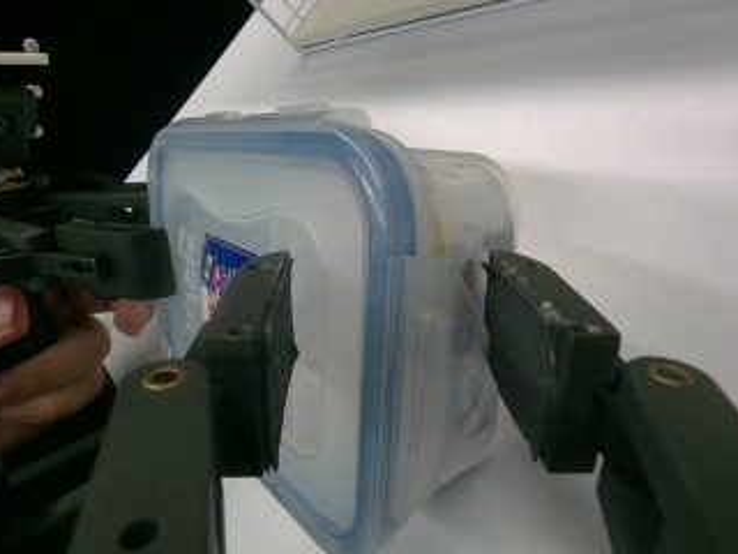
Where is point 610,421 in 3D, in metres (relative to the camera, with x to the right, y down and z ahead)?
(0.033, 0.020, 0.070)

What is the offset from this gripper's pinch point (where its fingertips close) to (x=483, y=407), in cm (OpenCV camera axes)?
(1.9, 2.3, 0.1)

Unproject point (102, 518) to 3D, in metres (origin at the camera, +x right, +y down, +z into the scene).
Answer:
(-0.024, 0.022, 0.045)

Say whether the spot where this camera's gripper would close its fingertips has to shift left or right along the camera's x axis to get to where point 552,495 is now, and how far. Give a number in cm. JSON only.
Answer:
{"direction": "right", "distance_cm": 3.8}

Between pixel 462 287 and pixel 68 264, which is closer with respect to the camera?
pixel 462 287

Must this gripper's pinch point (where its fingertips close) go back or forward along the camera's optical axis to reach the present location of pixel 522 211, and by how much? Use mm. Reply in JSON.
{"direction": "forward", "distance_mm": 59}

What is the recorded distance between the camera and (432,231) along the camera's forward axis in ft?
0.283

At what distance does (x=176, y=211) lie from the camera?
0.564 ft

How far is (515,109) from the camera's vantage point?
0.653ft

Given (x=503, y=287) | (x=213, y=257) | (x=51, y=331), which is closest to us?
(x=503, y=287)

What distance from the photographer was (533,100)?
0.195 metres

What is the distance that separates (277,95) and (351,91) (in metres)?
0.094

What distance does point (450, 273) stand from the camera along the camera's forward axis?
0.088 metres

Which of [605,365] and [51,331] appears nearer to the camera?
[605,365]

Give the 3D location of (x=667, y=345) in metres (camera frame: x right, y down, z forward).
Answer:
(0.072, 0.016, 0.121)

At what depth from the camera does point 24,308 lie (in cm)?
18.3

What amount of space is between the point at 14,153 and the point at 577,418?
24.2 centimetres

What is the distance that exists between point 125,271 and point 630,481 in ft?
0.484

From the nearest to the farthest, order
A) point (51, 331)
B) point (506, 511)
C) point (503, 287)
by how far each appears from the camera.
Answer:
point (503, 287)
point (506, 511)
point (51, 331)

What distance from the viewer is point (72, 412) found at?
235 millimetres

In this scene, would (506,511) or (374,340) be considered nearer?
(374,340)

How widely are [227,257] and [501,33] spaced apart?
172mm

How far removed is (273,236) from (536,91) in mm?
136

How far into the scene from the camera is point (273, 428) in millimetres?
75

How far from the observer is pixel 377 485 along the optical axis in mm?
90

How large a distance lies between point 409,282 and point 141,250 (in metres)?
0.107

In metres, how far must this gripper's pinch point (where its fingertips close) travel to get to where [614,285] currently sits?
0.065
